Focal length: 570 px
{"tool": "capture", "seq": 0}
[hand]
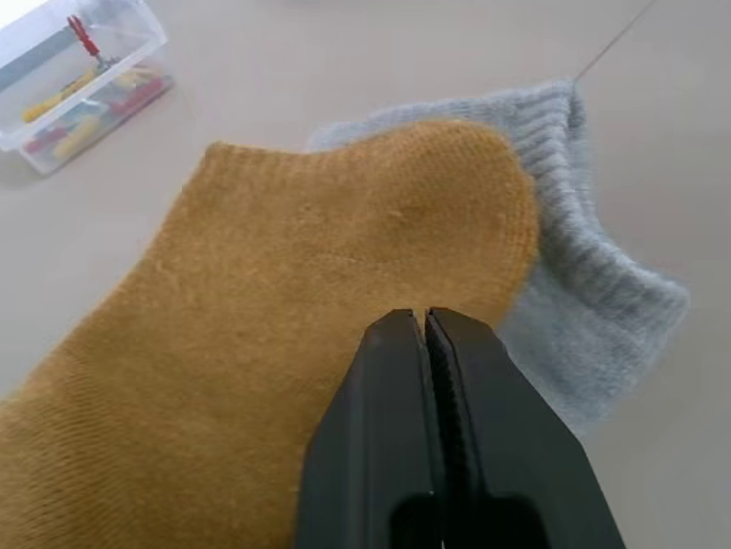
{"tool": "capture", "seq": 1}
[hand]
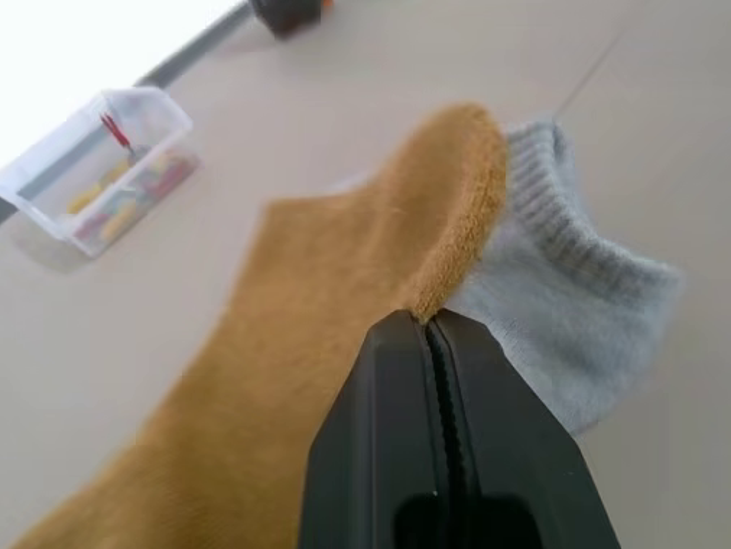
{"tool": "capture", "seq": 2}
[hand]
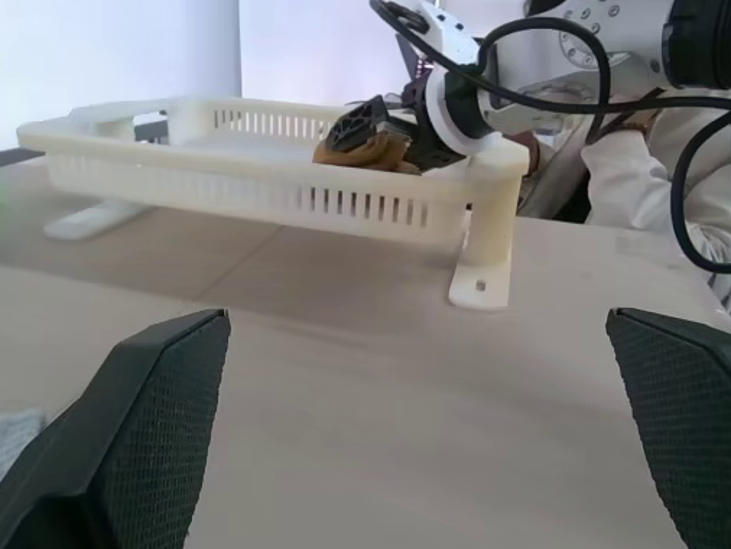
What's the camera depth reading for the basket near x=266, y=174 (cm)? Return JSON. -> {"answer_cm": 37.0}
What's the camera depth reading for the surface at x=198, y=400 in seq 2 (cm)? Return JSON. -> {"answer_cm": 8.5}
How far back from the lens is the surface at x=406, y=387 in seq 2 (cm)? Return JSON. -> {"answer_cm": 32.0}
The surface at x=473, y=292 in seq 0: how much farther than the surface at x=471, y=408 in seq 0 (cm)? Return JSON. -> {"answer_cm": 3.9}
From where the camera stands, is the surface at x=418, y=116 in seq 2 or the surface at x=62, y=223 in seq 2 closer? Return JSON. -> {"answer": "surface at x=418, y=116 in seq 2"}
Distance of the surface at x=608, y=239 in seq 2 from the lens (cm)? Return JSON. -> {"answer_cm": 58.4}
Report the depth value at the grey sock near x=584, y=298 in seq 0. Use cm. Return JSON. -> {"answer_cm": 10.3}
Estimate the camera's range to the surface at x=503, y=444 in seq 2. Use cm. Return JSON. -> {"answer_cm": 27.7}
